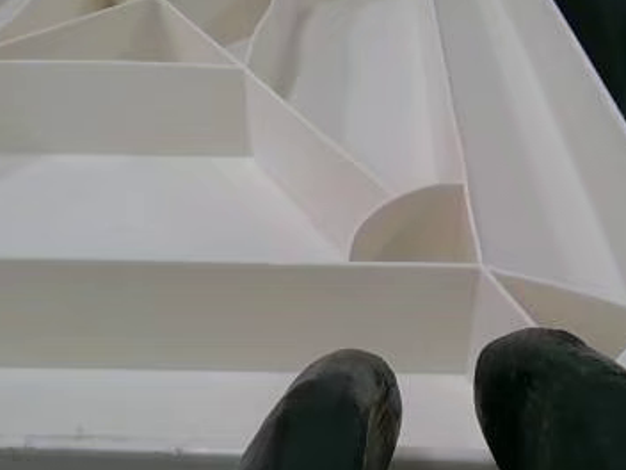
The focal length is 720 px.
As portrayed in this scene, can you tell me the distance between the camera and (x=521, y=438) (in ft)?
0.264

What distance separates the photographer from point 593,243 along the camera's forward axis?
0.190 meters

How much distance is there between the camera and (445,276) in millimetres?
140

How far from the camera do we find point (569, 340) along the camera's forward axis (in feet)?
0.285

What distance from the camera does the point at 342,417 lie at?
7.4 centimetres

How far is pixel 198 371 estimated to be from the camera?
15.6 cm

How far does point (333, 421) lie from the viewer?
0.240ft

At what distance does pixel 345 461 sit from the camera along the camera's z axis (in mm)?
66

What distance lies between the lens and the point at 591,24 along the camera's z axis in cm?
38.0
